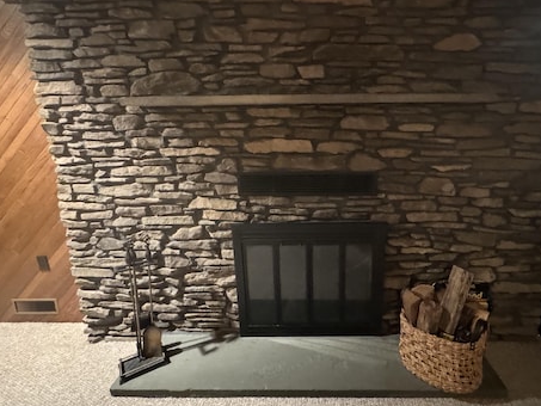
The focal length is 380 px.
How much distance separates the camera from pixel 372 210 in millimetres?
2285

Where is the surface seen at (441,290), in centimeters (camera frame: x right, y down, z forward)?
(103, 53, 222)

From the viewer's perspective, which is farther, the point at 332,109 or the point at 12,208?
the point at 12,208

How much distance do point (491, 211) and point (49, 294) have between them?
304 centimetres

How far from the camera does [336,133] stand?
2179mm

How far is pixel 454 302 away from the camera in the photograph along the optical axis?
199 centimetres

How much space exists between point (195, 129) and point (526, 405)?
2355 millimetres

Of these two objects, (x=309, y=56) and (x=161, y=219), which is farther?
(x=161, y=219)

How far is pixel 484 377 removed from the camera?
2082mm

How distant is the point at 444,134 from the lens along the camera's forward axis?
2.10 meters

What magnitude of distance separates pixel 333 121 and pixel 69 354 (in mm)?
2225

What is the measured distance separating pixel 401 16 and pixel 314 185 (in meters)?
1.08

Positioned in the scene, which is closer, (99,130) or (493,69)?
(493,69)

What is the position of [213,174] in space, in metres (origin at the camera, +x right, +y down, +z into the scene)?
(-0.34, -0.18, 2.35)

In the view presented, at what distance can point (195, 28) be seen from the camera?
213 centimetres

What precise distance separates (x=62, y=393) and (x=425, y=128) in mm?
2535

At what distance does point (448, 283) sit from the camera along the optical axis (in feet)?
6.87

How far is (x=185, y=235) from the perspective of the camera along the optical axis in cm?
248

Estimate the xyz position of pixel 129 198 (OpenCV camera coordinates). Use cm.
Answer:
(-87, -3, 247)

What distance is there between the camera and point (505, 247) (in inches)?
87.6

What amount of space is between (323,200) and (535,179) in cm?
127
